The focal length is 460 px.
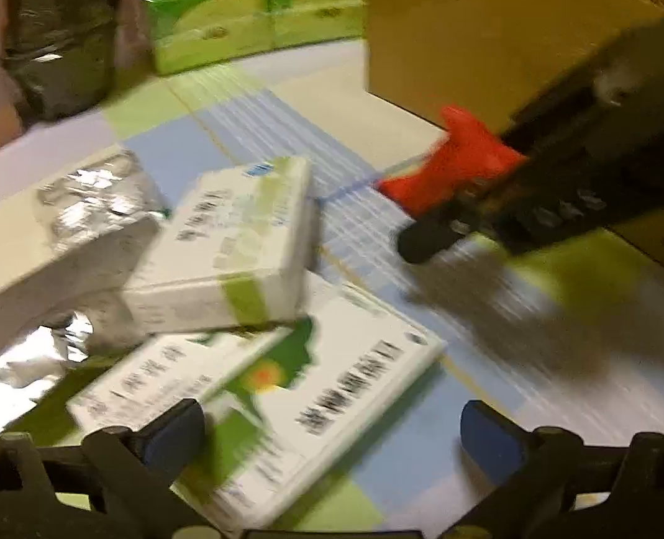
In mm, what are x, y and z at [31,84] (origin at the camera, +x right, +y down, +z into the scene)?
(-278, -176, 341)

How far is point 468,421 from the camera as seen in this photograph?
0.430ft

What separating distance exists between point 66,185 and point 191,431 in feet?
0.687

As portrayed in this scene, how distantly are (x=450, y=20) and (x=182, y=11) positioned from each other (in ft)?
0.884

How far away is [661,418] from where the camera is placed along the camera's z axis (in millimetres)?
177

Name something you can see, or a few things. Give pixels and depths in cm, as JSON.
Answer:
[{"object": "green-and-white medicine box", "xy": [293, 389], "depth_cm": 16.6}, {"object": "cardboard box", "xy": [498, 41], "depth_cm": 26.7}]

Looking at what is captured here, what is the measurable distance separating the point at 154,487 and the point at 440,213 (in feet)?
0.456

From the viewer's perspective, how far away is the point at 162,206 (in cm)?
29.0

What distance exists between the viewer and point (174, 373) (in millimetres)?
176

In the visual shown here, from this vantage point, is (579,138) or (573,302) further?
(573,302)

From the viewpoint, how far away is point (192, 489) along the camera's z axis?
0.452 feet

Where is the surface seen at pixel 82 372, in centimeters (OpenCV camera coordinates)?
(-11.7, 4.7, 19.1)

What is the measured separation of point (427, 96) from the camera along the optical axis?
1.142 ft

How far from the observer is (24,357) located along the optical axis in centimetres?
16.2

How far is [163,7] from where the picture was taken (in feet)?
1.263

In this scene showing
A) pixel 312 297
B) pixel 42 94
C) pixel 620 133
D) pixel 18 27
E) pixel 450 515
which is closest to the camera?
pixel 620 133

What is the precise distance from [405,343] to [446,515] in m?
0.071

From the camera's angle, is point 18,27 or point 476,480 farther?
point 18,27
